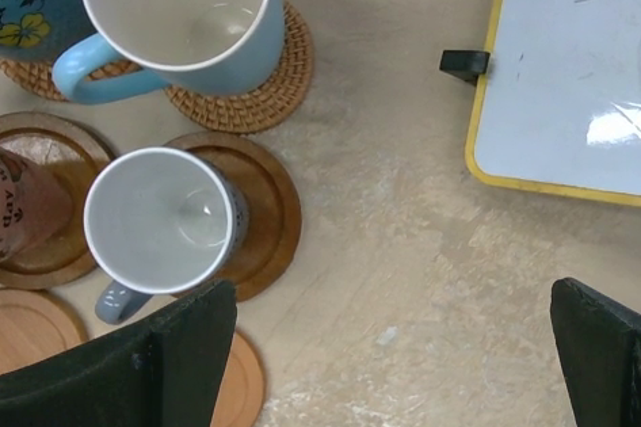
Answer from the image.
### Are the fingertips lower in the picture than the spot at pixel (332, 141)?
yes

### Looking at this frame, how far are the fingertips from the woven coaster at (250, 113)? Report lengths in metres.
0.229 meters

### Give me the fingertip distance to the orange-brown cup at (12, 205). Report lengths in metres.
0.215 meters

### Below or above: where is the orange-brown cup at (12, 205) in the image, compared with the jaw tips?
above

